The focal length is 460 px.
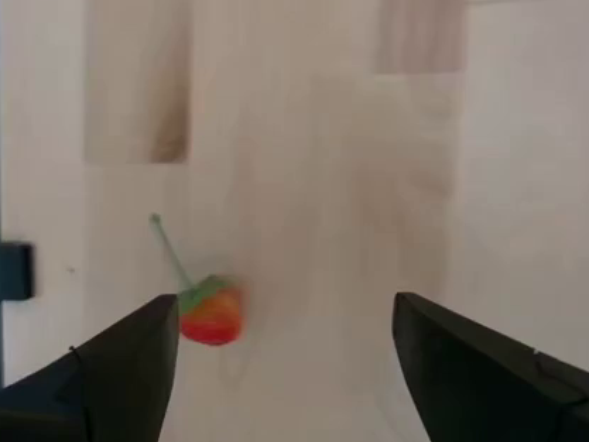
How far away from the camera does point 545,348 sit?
156 mm

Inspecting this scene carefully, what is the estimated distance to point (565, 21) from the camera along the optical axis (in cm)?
14.8

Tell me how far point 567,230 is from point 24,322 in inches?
8.47

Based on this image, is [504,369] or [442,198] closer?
[504,369]

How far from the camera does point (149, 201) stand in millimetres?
177

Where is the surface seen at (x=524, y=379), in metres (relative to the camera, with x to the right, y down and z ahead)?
(0.032, 0.022, 0.067)

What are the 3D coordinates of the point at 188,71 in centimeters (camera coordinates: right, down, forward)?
(-4.0, -5.7, 17.0)

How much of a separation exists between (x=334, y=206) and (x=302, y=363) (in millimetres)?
59

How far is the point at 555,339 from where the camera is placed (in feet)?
0.507

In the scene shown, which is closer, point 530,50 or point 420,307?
point 420,307

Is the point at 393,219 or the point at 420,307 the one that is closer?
the point at 420,307

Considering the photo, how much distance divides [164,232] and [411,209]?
0.093 meters

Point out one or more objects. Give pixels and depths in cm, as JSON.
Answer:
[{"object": "green stem", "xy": [170, 249], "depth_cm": 17.7}]

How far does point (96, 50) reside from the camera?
17.7cm

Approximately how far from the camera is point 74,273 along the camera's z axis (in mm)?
186

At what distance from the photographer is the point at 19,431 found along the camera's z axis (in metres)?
0.041

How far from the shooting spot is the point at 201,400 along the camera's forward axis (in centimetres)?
17.9

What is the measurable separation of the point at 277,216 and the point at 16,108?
0.410ft
